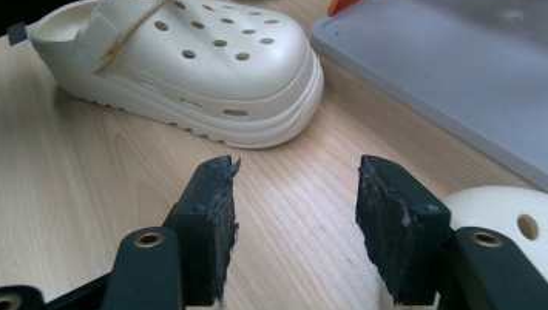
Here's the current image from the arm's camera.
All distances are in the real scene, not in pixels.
The estimated distance from pixel (243, 105) to pixel (335, 175) is 3.0in.
The segment joining pixel (68, 2) and pixel (233, 134) has a length of 14.6in.
Measured from the camera, pixel (68, 2) is 17.4in away.
The nearer to the camera, of pixel (233, 134) and pixel (204, 175), is pixel (204, 175).
Looking at pixel (335, 293) and pixel (335, 175), the camera sits closer to pixel (335, 293).
Along the camera's viewing axis, pixel (155, 40) is 8.5in out.
Relative to the camera, pixel (243, 105) sits at a depth of 8.3in.
